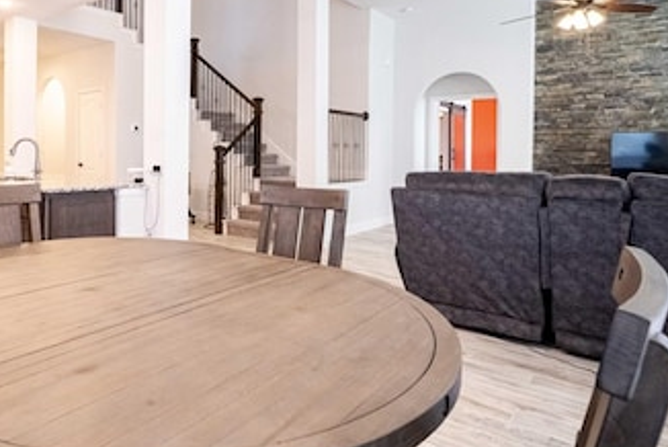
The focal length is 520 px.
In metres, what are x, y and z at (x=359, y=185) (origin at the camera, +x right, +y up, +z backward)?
(0.26, 0.55, -7.14)

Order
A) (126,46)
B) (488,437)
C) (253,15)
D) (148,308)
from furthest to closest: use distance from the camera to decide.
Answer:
(253,15), (126,46), (488,437), (148,308)

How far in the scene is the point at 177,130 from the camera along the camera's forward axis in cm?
398

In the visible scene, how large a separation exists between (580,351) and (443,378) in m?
2.51

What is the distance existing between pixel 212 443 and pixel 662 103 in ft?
25.0

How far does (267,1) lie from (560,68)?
406cm

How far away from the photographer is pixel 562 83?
7.41 m

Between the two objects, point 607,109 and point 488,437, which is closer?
point 488,437

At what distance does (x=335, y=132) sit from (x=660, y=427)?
6431mm

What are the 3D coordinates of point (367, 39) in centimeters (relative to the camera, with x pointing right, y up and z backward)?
(42, 258, -720)

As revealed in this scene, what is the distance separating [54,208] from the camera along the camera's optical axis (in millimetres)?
3388

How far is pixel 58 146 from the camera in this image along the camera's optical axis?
6.76 m

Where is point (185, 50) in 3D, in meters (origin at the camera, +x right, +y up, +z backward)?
(-1.20, 1.40, -3.89)

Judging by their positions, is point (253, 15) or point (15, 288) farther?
point (253, 15)

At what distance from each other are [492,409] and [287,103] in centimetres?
559

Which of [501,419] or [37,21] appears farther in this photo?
[37,21]

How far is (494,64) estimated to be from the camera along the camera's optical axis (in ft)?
24.8

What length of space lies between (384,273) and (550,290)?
5.70 ft

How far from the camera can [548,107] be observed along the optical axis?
751 cm

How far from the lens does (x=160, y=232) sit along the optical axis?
4.11 metres

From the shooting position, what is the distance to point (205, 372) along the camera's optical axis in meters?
0.97

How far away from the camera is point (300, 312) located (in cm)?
134

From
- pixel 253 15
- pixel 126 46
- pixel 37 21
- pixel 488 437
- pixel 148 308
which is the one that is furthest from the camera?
pixel 253 15
